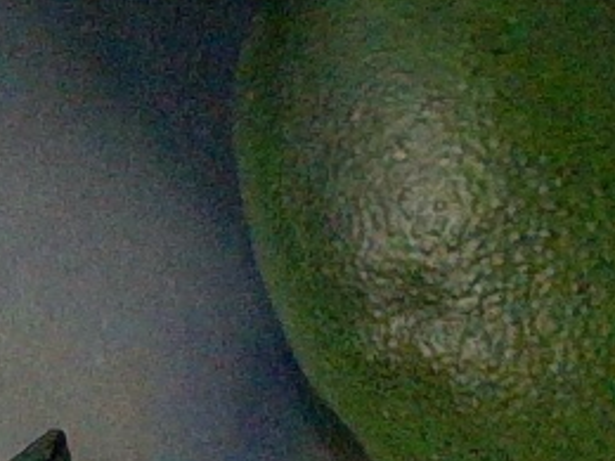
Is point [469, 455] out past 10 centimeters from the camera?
No.

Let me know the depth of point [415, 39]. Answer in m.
0.085

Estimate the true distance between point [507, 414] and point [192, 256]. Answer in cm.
5.7

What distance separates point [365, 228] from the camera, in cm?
8.5

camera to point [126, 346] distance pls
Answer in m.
0.125

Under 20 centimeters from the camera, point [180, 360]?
Yes.

